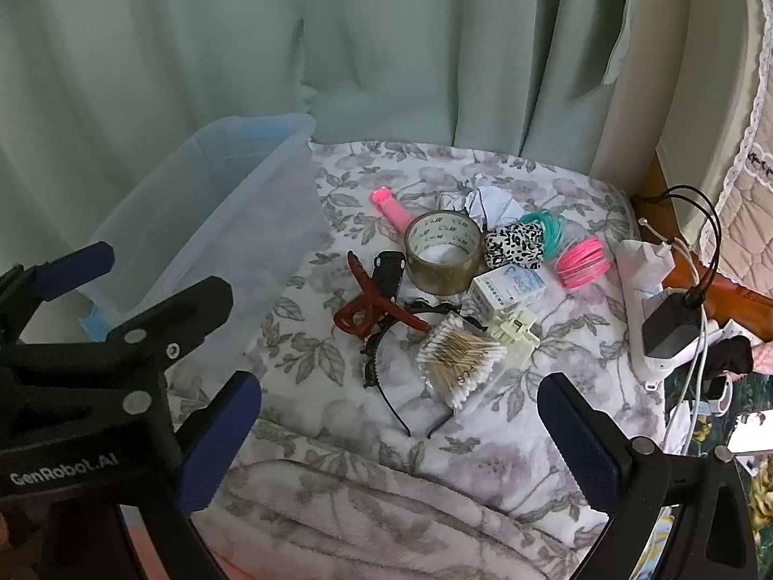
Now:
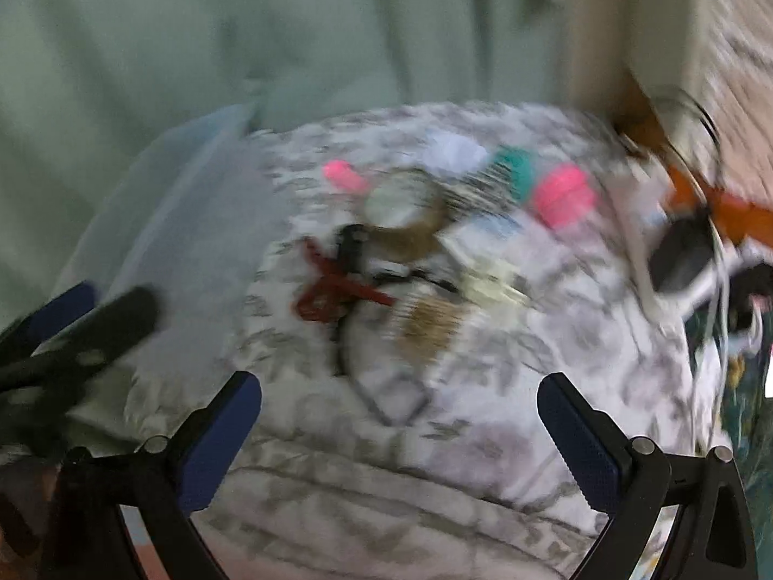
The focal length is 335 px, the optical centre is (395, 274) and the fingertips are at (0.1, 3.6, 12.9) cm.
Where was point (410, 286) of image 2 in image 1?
[445, 318]
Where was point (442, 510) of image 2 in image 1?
[455, 511]
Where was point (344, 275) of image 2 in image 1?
[383, 296]
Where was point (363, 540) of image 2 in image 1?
[390, 531]
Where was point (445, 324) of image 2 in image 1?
[471, 354]
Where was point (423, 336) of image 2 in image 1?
[451, 362]
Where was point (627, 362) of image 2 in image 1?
[613, 408]
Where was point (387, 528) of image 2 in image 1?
[412, 522]
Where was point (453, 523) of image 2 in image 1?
[463, 523]
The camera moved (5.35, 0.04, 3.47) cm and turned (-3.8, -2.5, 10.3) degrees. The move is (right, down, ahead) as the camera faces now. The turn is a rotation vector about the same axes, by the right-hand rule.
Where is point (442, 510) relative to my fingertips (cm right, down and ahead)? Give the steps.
Same point in image 1: (455, 511)
Lens distortion: too large to triangulate
Depth ≈ 18.0 cm
Right of the camera ≈ 3.1 cm
Down from the camera ≈ 15.6 cm
Offset = (right, down, depth) − fingertips = (3.1, 15.6, 18.0) − (0.1, 3.6, 12.9) = (3.0, 12.0, 5.1) cm
Would the fingertips close on that exact spot? no
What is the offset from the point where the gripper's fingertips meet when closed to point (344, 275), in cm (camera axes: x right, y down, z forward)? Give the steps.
Same point in image 1: (383, 296)
Lens distortion: small
Without the rotation = (383, 296) rotated by (3.8, 2.5, -10.3) degrees = (400, 274)
Disparity in x = 400 − 344 = 56 px
Pixels from centre = 400 − 395 = 5 px
Depth = (focal length × move right − pixels from centre × move ahead) / disparity = (335 × 5.35 − 5 × 3.47) / 56 = (1792.25 − 17.35) / 56 = 1774.9 / 56 = 31.7 cm
Right of the camera = (x − centre x) × depth / focal length = (344 − 395) × 31.7 / 335 = -4.8 cm
Down from the camera = (y − centre y) × depth / focal length = (275 − 274) × 31.7 / 335 = 0.1 cm
Offset = (right, down, depth) − fingertips = (-4.8, 0.1, 31.7) − (0.1, 3.6, 12.9) = (-4.9, -3.5, 18.8) cm
Would the fingertips close on that exact spot? no
